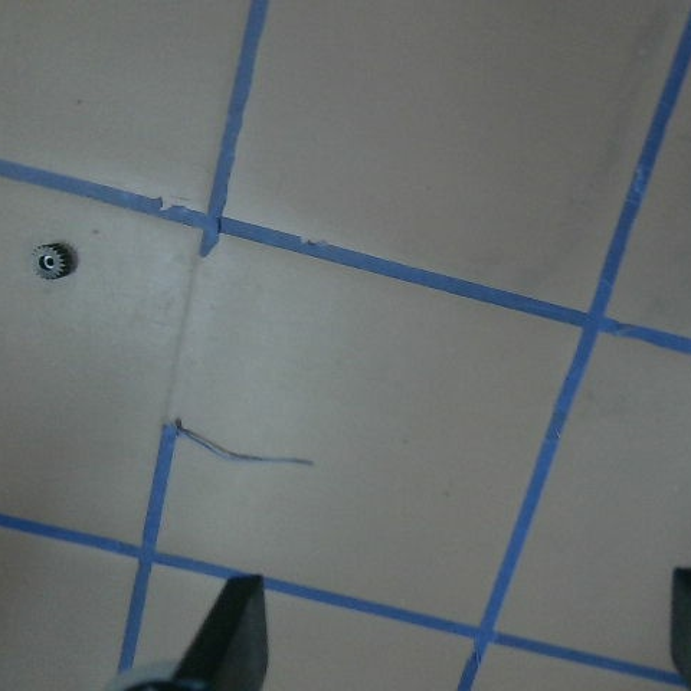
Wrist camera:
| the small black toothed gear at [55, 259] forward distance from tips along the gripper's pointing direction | 26.4cm |
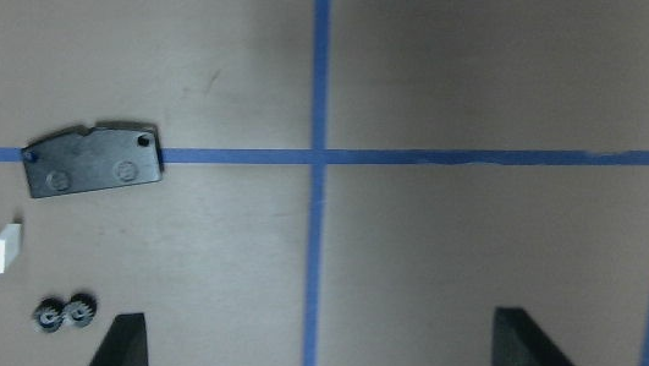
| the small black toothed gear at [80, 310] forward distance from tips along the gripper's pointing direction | 22.7cm |
